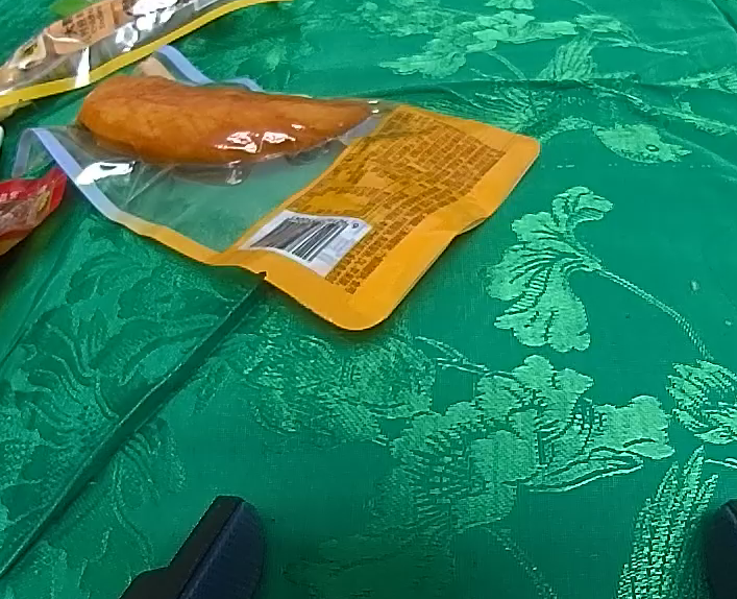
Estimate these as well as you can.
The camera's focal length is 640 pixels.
Is the spot at (293,30) at a shallower depth than the spot at (492,386)?
No.

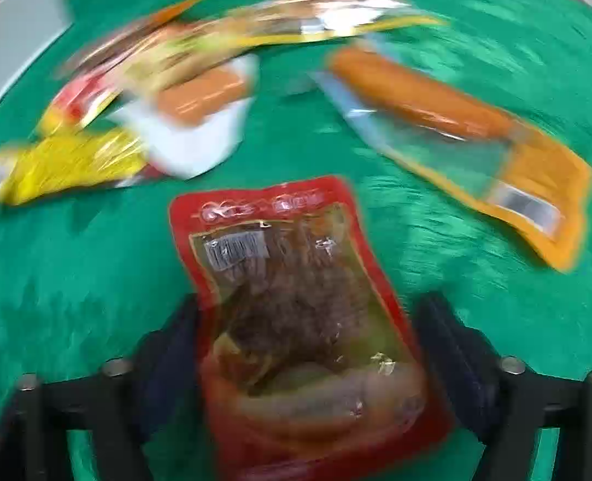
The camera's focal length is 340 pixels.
Is the spot at (132,373) at a shallower depth than the spot at (401,129)?
Yes.

